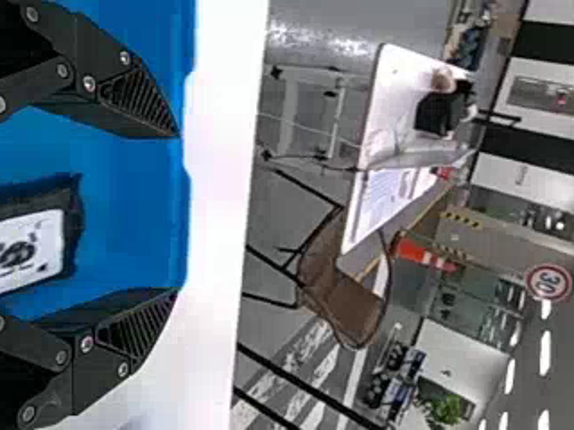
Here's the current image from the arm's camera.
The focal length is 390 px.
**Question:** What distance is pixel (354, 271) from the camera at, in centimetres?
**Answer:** Maybe 410.3 cm.

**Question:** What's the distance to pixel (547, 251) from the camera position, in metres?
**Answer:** Pixel (547, 251) sits about 6.894 m away.

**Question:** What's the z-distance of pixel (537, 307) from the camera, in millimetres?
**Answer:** It's 8586 mm away.

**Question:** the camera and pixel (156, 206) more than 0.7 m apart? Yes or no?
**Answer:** No.

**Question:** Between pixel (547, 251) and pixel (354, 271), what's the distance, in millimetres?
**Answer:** 4970 mm or so.

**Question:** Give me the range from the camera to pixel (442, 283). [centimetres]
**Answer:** I'd estimate 957.8 cm.

